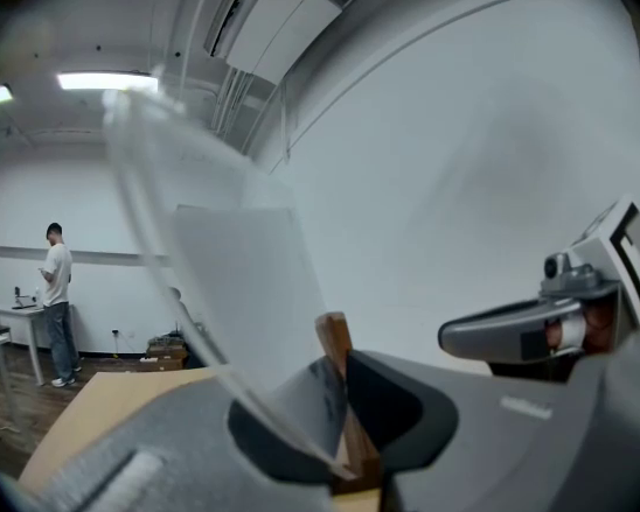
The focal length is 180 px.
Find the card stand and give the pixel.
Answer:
[336, 339]

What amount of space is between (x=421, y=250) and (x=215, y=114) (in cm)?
250.6

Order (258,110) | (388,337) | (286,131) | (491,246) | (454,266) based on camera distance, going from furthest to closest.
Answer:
(258,110), (286,131), (388,337), (454,266), (491,246)

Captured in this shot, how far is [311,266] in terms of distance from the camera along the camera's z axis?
87.5cm

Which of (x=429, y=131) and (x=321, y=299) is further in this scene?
(x=321, y=299)

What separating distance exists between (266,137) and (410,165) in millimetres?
1857

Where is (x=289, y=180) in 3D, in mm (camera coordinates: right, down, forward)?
(-224, -542, 1203)

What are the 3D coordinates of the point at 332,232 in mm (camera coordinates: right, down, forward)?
(55, -105, 781)

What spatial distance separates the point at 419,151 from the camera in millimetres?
469

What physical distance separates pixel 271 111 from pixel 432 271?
223.1 centimetres

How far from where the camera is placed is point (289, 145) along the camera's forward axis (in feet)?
4.088

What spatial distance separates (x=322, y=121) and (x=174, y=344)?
9.113ft

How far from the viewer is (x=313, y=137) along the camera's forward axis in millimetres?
985

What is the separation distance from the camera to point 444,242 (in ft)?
1.341

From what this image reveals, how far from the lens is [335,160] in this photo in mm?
802

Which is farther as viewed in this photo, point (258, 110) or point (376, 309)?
point (258, 110)

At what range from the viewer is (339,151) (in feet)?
2.570

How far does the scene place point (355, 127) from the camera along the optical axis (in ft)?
2.310
